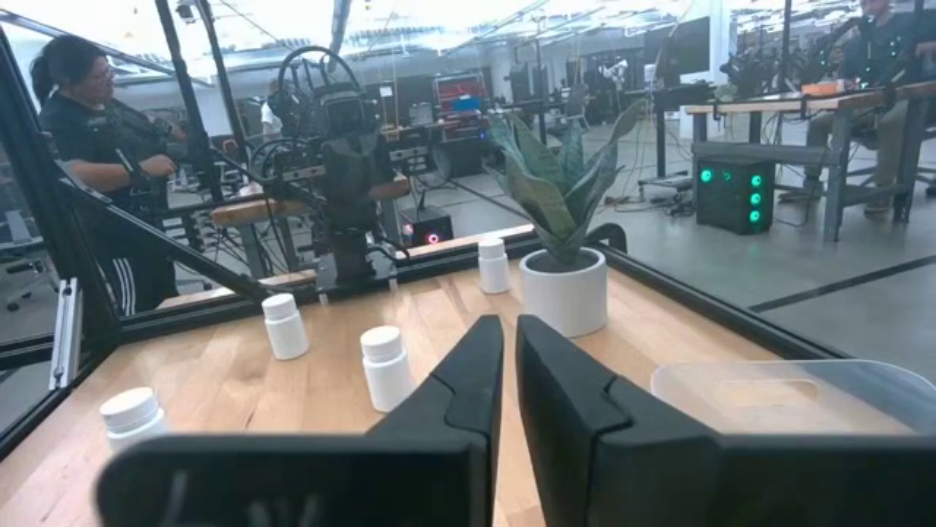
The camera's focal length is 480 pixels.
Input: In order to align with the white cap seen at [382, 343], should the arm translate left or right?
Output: left
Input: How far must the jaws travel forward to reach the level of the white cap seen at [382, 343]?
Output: 264mm
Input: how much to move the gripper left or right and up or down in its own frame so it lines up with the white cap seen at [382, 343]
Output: left: 84mm / down: 154mm
